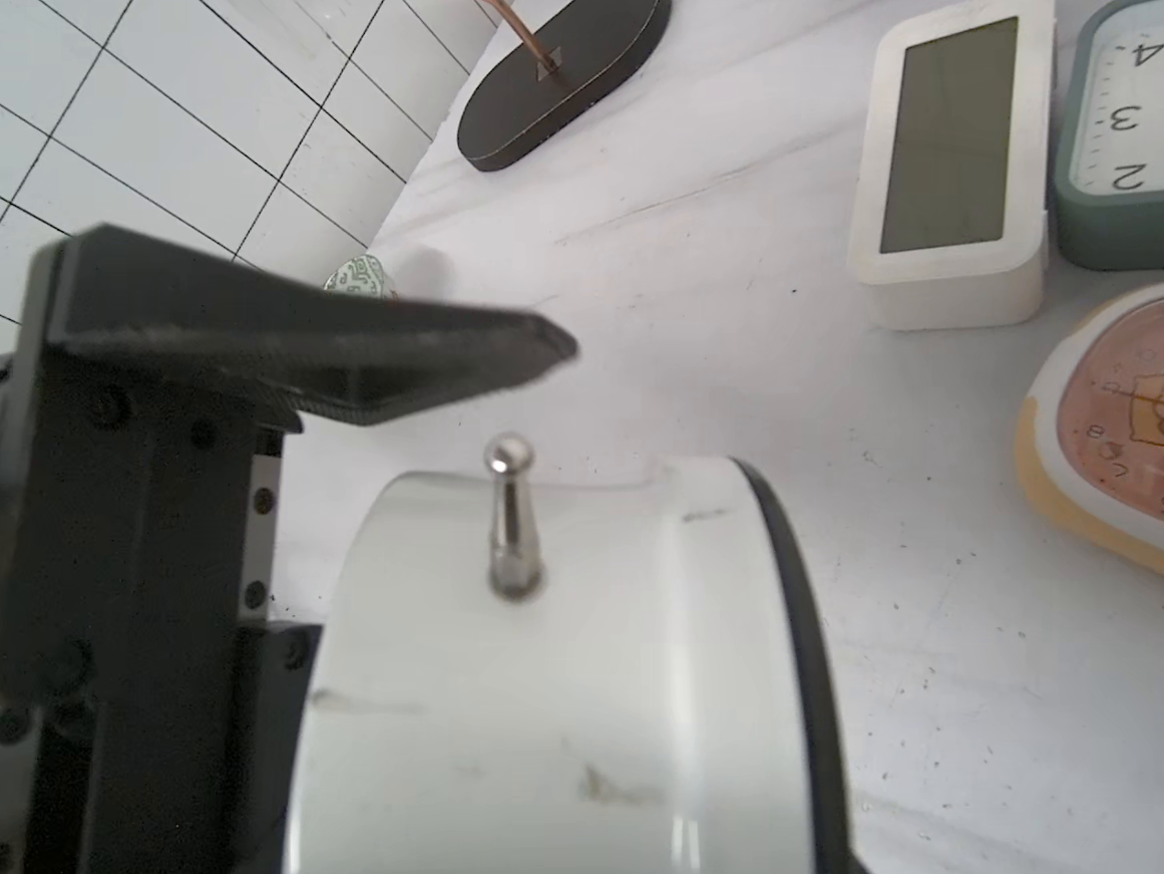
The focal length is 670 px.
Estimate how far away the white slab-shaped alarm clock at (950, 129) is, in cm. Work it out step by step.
Actual span ≈ 14.4 cm
Endpoints: (944, 326), (955, 5)
Apparent span = √((955 - 944)² + (326 - 5)²) = 321 px
Depth = focal length · actual span / apparent span = 670 · 14.4 / 321 = 30.1 cm
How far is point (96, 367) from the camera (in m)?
0.106
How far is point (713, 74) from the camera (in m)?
0.476
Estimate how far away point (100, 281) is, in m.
0.101
